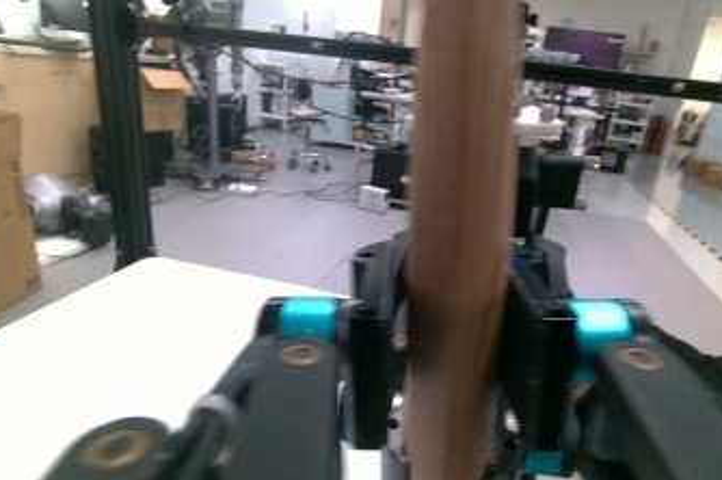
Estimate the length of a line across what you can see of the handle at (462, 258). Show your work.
Physical size ~ 1.9 cm
Edges: (407, 255), (509, 261)
Apparent size = sqrt((509 - 407)**2 + (261 - 255)**2) = 102 px
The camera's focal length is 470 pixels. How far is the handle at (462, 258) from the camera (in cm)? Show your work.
Depth = focal length * physical size / apparent size = 470 * 1.9 / 102 = 8.8 cm
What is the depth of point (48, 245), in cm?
206.3
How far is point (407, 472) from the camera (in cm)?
10.5
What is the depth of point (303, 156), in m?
4.222
